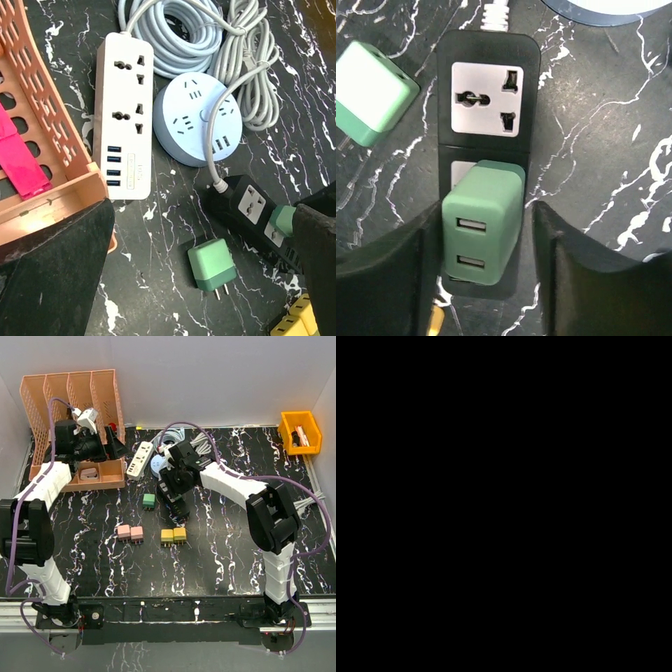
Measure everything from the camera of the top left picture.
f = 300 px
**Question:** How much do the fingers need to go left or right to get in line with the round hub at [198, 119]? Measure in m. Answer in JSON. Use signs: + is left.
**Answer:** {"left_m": 0.005}

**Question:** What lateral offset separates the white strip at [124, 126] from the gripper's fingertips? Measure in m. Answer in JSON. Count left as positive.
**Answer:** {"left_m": 0.073}

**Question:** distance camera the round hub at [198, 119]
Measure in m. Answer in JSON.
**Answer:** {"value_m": 0.342}

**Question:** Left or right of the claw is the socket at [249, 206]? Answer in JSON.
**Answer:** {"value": "right"}

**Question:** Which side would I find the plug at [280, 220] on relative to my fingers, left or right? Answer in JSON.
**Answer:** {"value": "right"}

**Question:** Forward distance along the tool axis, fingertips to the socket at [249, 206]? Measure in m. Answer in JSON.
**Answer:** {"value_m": 0.106}

